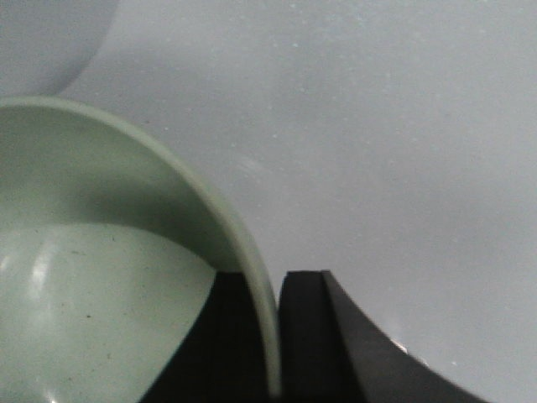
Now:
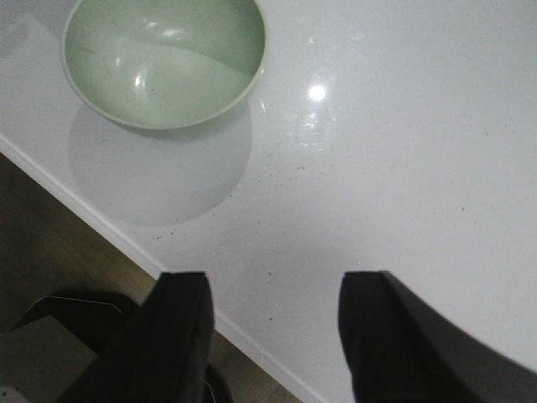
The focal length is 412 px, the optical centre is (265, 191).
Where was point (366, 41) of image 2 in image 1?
[502, 104]
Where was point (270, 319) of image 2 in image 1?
out of view
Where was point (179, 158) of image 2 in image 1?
out of view
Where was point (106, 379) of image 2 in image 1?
on the gripper
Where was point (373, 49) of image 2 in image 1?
[522, 122]
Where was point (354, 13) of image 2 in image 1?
[468, 30]
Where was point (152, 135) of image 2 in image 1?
out of view
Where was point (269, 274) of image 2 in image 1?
out of view
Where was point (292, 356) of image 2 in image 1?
out of view
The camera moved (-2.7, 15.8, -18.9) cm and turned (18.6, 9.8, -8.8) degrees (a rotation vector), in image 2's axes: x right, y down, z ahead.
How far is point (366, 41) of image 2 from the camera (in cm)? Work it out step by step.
Same point in image 1: (502, 104)
Lens distortion: small
Corrected for the turn = (502, 104) rotated by (-18.6, -9.8, 8.8) degrees = (415, 270)
Shift in y = 270 − 41 = 229 px
Pixels from centre = 270 − 191 = 79 px
Depth = (focal length × move down − pixels from centre × move ahead) / shift = (412 × 15.8 − 79 × (-18.9)) / 229 = (6509.6 − (-1493.1)) / 229 = 8002.7 / 229 = 34.9 cm
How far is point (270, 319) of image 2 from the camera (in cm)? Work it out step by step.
Same point in image 1: out of view, so can't triangulate
Depth ≈ 27.9 cm
